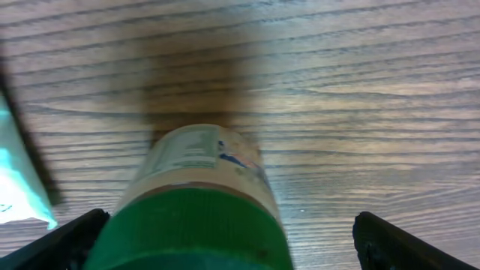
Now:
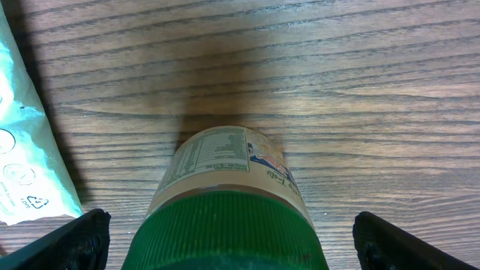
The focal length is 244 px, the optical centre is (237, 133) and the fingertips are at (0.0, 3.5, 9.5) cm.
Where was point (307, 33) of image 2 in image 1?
[279, 31]
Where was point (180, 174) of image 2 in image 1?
[148, 172]
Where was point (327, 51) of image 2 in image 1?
[300, 49]
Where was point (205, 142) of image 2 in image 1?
[177, 140]
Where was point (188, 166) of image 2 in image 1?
[157, 164]
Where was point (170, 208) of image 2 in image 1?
[133, 207]
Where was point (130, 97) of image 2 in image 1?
[101, 96]
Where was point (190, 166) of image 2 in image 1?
[159, 164]
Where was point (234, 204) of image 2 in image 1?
[194, 201]
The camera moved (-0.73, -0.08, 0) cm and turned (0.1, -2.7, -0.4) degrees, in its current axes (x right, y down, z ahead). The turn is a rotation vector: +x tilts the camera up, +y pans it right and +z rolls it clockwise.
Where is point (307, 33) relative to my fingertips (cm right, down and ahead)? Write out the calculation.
Match in image 1: (279, 31)
Lens distortion: small
Without the rotation = (279, 31) rotated by (-0.1, 2.7, 0.4) degrees = (292, 31)
Parallax in x = 292 - 307 = -15 px
Pixels from centre = 292 - 237 = 55 px
Depth = (focal length * move right - pixels from centre * move ahead) / parallax = (244 * (-0.73) - 55 * 0) / (-15) = (-178.12 - 0) / (-15) = -178.12 / (-15) = 11.9 cm
Right of the camera = (x - centre x) * depth / focal length = (307 - 237) * 11.9 / 244 = 3.4 cm
Down from the camera = (y - centre y) * depth / focal length = (33 - 133) * 11.9 / 244 = -4.9 cm
Offset = (right, down, depth) - fingertips = (3.4, -4.9, 11.9) - (0.0, 3.5, 9.5) = (3.4, -8.4, 2.4) cm
Would closing now pinch that exact spot? no
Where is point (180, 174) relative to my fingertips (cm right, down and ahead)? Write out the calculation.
Match in image 1: (148, 172)
Lens distortion: small
Without the rotation = (148, 172) rotated by (-0.1, 2.7, 0.4) degrees = (161, 171)
Parallax in x = 161 - 180 = -19 px
Pixels from centre = 161 - 237 = -76 px
Depth = (focal length * move right - pixels from centre * move ahead) / parallax = (244 * (-0.73) - (-76) * 0) / (-19) = (-178.12 - 0) / (-19) = -178.12 / (-19) = 9.4 cm
Right of the camera = (x - centre x) * depth / focal length = (180 - 237) * 9.4 / 244 = -2.2 cm
Down from the camera = (y - centre y) * depth / focal length = (174 - 133) * 9.4 / 244 = 1.6 cm
Offset = (right, down, depth) - fingertips = (-2.2, 1.6, 9.4) - (0.0, 3.5, 9.5) = (-2.2, -1.9, -0.1) cm
Would closing now pinch that exact spot? maybe
